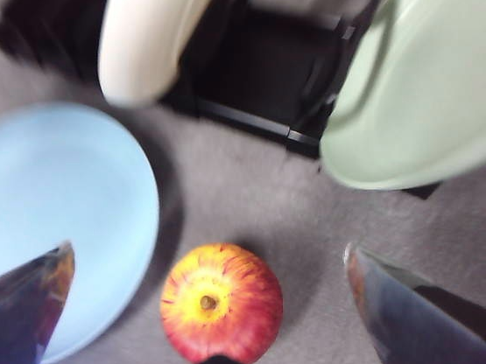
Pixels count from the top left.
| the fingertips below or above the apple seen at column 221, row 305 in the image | above |
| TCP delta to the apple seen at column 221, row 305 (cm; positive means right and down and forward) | 0.5, 6.7, 5.6 |
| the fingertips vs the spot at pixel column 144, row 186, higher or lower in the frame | lower |
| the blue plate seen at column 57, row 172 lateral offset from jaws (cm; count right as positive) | -12.8 |
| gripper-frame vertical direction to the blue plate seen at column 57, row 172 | down |
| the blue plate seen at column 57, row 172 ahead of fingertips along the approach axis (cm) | 19.3 |
